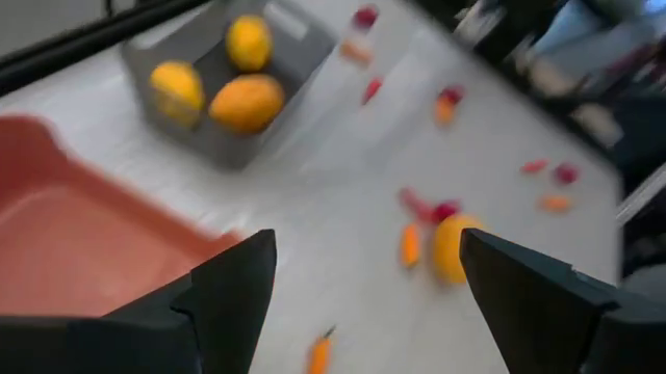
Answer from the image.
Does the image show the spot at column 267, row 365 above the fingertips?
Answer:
Nope.
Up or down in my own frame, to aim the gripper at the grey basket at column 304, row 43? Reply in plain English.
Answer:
Shift up.
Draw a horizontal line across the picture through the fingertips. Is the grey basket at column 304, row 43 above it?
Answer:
Yep.
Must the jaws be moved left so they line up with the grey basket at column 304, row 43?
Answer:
Yep
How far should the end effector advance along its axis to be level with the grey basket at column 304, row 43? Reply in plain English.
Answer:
34.7 centimeters forward.
